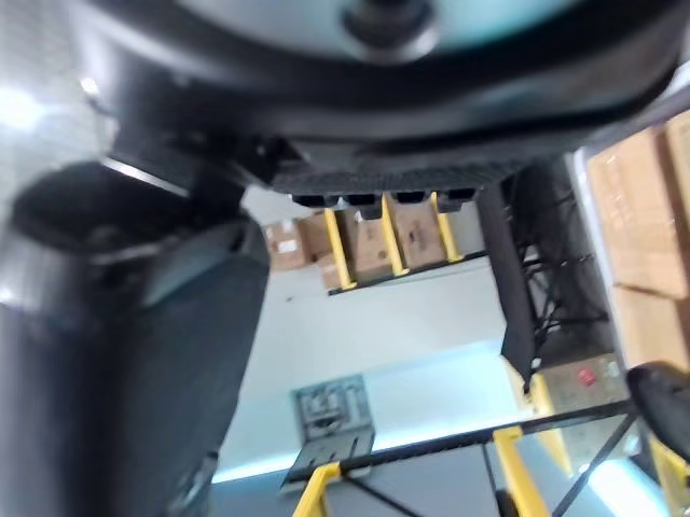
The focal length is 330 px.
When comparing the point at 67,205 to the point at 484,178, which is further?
the point at 484,178

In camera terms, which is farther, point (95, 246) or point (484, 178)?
point (484, 178)

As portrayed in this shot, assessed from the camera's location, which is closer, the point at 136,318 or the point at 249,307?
the point at 136,318

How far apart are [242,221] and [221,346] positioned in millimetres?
29

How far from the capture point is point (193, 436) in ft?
0.24

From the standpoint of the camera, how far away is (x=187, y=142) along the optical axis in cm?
5.7

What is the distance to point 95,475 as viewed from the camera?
57 mm

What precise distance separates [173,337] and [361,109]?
0.05m

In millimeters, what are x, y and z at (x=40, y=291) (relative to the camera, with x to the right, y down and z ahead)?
(-43, 3, 45)

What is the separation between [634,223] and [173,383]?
0.65m

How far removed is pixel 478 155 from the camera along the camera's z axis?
62 mm

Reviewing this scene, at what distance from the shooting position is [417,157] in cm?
6.2

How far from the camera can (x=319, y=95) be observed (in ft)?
0.17

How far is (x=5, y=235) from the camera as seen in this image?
0.04 metres

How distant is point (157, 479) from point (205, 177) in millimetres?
63

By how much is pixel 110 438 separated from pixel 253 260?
4.1 cm

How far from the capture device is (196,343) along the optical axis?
0.07 metres

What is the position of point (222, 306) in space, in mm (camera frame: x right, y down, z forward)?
(-28, 8, 69)

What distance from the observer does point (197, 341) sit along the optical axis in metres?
0.07

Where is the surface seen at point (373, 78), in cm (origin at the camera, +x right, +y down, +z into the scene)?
(0.3, -2.8, 4.9)

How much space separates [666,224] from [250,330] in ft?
1.88
